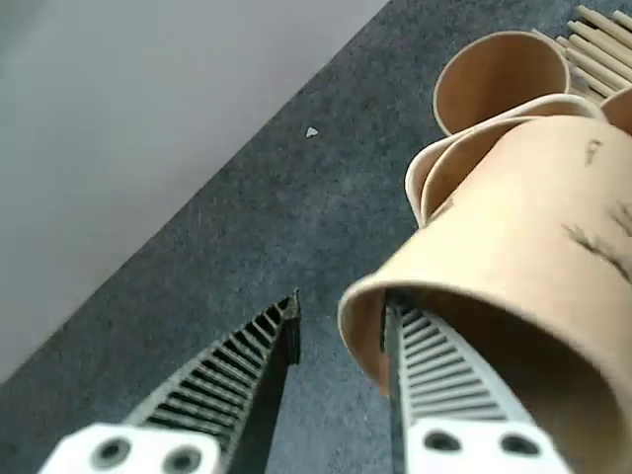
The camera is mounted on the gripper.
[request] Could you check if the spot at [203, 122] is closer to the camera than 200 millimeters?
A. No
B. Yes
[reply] A. No
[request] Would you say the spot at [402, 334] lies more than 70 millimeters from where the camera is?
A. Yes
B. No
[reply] A. Yes
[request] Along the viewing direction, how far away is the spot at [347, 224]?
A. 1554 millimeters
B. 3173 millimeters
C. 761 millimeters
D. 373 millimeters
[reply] D. 373 millimeters
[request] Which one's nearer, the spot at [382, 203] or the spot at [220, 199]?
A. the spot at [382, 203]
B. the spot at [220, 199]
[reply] A. the spot at [382, 203]
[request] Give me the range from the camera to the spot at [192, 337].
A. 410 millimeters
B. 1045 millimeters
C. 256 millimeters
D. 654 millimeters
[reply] A. 410 millimeters
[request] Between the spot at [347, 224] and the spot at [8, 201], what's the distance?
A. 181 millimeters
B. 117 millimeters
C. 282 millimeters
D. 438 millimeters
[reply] C. 282 millimeters
